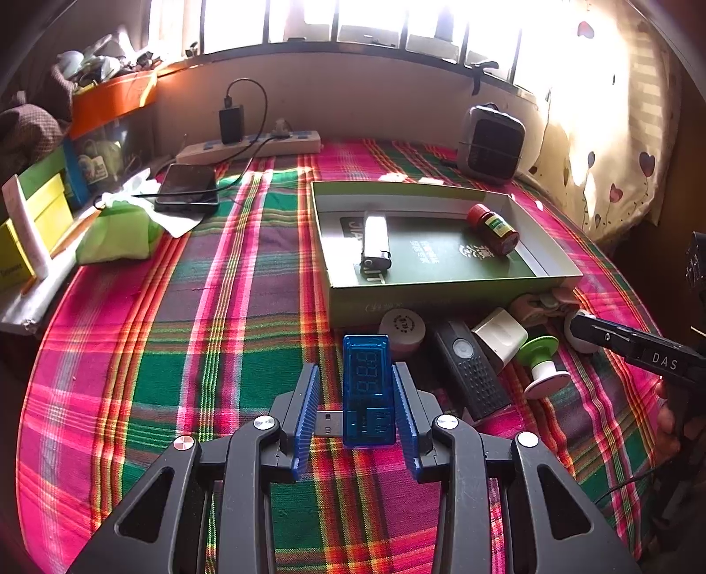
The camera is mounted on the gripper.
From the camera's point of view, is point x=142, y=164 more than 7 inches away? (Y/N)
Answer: Y
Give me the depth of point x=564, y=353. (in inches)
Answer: 6.8 inches
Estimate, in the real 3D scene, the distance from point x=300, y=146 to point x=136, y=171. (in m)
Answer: 0.352 meters
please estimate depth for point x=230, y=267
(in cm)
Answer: 20.5 centimeters
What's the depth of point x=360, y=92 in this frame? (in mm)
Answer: 442 millimeters
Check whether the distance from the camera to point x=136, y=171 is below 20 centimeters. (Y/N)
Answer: N
